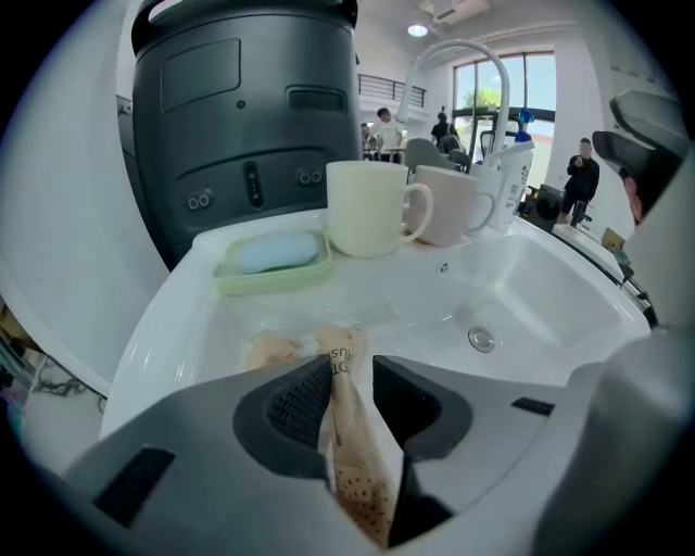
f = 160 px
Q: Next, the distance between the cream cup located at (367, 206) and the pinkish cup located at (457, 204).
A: approximately 115 mm
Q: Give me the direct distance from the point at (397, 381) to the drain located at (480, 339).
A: approximately 292 mm
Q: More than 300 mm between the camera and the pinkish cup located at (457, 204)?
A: no
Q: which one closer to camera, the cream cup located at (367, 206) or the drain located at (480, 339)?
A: the cream cup
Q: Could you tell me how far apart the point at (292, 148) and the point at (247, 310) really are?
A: approximately 307 mm
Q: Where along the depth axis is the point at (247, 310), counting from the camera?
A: approximately 133 mm
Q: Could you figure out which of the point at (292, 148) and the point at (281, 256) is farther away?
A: the point at (292, 148)
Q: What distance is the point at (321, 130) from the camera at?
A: approximately 263 mm
